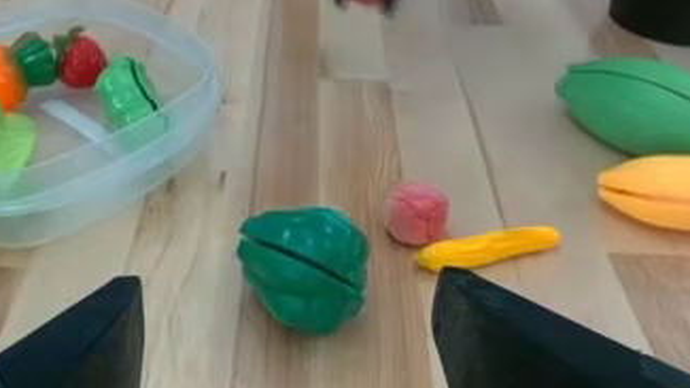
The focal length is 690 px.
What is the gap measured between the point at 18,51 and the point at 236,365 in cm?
23.0

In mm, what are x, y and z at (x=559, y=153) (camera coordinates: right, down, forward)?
(112, -22, 393)

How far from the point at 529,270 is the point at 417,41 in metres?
0.215

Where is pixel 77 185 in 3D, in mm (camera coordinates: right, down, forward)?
(-113, -3, 278)

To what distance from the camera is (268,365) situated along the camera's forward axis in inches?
10.54

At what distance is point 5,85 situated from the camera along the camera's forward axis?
0.352m

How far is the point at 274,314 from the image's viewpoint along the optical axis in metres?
0.270

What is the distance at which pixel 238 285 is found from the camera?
29.8cm

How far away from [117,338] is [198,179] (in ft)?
0.880

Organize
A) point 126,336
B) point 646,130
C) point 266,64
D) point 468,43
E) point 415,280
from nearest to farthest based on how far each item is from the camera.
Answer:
point 126,336, point 415,280, point 646,130, point 266,64, point 468,43

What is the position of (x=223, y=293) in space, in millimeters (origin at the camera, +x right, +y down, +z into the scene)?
(-52, 43, 292)

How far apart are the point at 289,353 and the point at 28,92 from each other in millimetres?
222

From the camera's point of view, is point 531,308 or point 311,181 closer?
point 531,308

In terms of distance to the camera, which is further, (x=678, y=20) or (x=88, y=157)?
(x=678, y=20)

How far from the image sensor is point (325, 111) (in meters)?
0.407

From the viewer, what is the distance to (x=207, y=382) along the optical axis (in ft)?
0.847

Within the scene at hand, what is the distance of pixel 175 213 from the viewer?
0.328 metres

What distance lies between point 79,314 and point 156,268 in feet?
0.723

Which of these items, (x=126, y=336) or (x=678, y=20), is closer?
(x=126, y=336)

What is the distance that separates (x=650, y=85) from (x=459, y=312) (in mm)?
321

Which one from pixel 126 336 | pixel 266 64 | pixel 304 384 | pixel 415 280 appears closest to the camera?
pixel 126 336

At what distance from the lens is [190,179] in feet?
1.140

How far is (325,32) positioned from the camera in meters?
0.487
